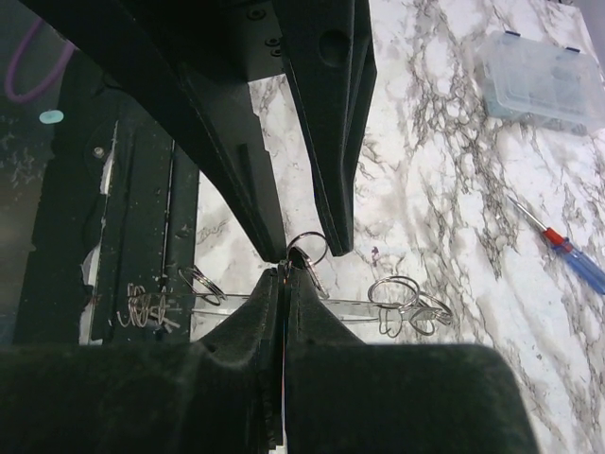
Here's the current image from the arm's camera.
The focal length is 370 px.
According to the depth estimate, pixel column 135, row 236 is 39 cm from the camera.
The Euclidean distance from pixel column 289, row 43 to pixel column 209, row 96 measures 3 cm.
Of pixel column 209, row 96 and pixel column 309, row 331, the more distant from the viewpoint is pixel column 209, row 96.
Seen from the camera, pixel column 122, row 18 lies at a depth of 8 cm.
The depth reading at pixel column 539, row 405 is 43 cm.
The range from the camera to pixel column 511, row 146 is 56 cm.
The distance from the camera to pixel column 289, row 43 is 9 cm.
